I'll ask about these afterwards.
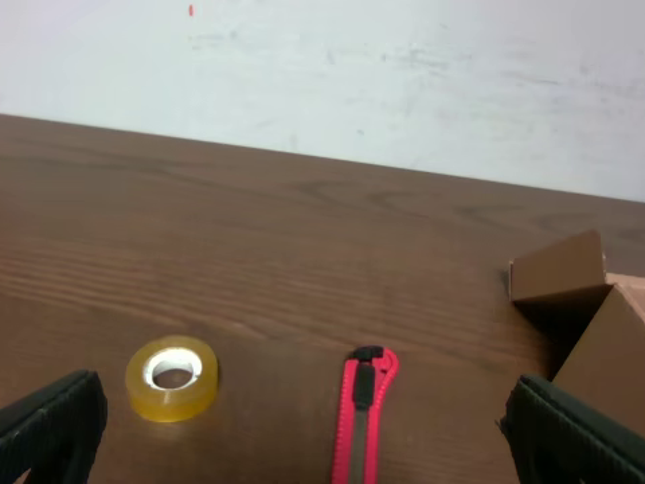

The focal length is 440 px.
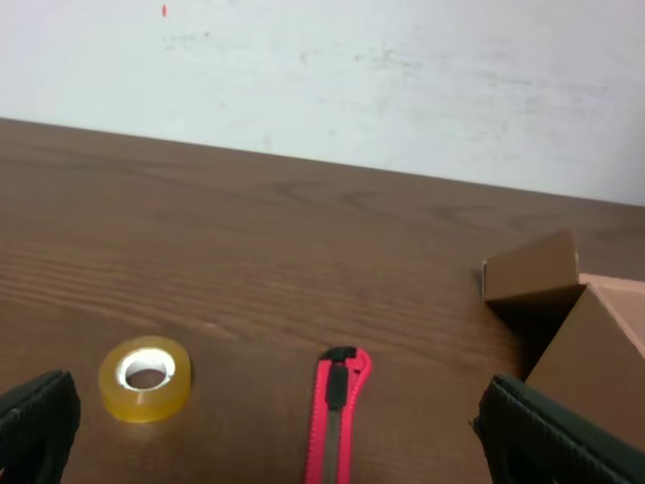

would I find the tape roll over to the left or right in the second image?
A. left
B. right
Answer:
A.
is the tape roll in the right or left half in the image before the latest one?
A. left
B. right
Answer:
A.
